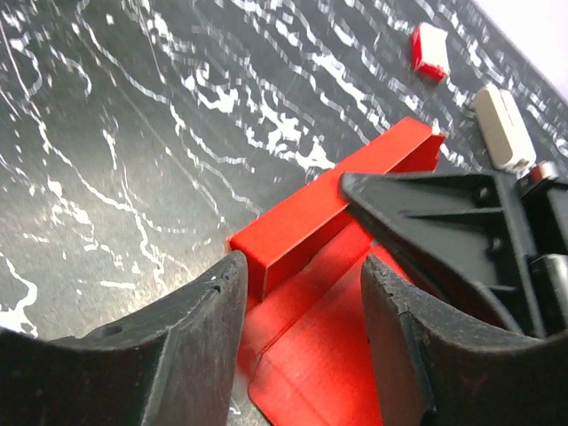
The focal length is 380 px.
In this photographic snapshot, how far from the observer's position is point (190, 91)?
0.291 metres

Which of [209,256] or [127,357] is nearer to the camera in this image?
[127,357]

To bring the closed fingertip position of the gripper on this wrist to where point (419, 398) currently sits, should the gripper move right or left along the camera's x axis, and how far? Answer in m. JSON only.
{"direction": "right", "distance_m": 0.018}

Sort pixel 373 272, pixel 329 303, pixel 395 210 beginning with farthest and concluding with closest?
pixel 329 303 > pixel 395 210 > pixel 373 272

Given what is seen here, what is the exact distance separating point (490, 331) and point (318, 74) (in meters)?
0.323

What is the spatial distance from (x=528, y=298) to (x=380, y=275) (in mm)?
80

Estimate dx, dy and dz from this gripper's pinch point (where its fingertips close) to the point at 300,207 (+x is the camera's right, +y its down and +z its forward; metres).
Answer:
(0.001, -0.022, 0.036)

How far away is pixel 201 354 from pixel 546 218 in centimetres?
16.4

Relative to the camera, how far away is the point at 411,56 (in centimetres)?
44.3

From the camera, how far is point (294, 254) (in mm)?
192

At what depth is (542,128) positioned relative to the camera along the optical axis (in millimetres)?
500

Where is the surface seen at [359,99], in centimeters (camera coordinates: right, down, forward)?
(7.4, -10.9, 36.7)

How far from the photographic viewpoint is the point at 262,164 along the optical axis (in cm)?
28.6

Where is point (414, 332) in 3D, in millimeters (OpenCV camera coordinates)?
(27, 25, 78)

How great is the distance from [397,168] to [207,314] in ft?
0.529

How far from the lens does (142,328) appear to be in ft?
0.258

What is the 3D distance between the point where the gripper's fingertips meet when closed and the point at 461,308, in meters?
0.078

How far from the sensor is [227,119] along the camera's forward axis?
0.961ft

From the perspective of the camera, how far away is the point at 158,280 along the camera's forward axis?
0.221 metres

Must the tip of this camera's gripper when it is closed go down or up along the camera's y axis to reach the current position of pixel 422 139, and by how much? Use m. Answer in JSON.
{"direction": "up", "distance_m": 0.064}

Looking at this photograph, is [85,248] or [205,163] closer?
[85,248]

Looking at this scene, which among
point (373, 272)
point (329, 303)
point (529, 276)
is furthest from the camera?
point (329, 303)

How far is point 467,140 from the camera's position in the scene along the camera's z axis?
1.348 ft

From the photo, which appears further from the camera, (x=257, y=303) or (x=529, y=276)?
(x=257, y=303)

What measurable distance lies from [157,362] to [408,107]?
1.269 feet

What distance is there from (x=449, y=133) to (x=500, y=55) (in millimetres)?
253

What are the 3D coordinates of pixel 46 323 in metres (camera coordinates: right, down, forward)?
(-0.115, 0.054, 0.192)
